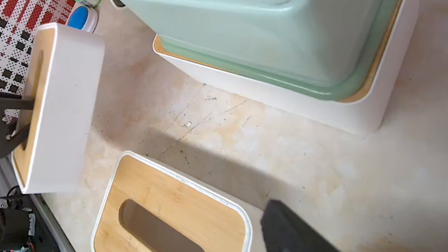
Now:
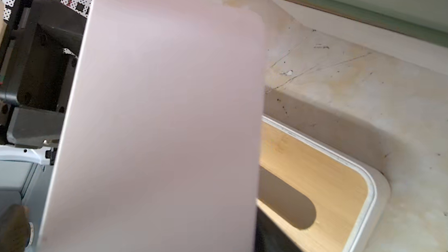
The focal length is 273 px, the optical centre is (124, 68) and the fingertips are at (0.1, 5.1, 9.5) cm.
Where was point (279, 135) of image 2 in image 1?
[175, 183]
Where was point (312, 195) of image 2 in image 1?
[205, 245]
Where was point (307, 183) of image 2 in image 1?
[200, 233]
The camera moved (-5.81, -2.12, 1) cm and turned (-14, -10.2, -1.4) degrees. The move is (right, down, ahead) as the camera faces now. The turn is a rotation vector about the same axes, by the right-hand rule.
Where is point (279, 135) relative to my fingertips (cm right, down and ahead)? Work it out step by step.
In image 1: (175, 183)
Lens distortion: small
Corrected for the turn = (175, 183) rotated by (14, 10.2, 1.4) degrees = (220, 116)
Shift in x = 220 - 279 = -59 px
Pixels from centre = 220 - 124 = 96 px
Depth = (focal length * move right - pixels from centre * move ahead) / shift = (273 * (-5.81) - 96 * 1) / (-59) = (-1586.13 - 96) / (-59) = -1682.13 / (-59) = 28.5 cm
Right of the camera: about 16.2 cm
Down from the camera: about 6.5 cm
Offset = (right, down, depth) - fingertips = (16.2, 6.5, 28.5) - (0.1, 5.1, 9.5) = (16.1, 1.4, 19.0) cm
Between the fingers? no
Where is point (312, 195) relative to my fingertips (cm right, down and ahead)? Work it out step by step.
In image 1: (205, 245)
Lens distortion: small
Corrected for the turn = (205, 245) rotated by (14, 10.2, 1.4) degrees = (245, 172)
Shift in x = 245 - 312 = -67 px
Pixels from centre = 245 - 124 = 121 px
Depth = (focal length * move right - pixels from centre * move ahead) / shift = (273 * (-5.81) - 121 * 1) / (-67) = (-1586.13 - 121) / (-67) = -1707.13 / (-67) = 25.5 cm
Right of the camera: about 17.6 cm
Down from the camera: about 11.2 cm
Offset = (right, down, depth) - fingertips = (17.6, 11.2, 25.5) - (0.1, 5.1, 9.5) = (17.5, 6.1, 16.0) cm
Between the fingers? no
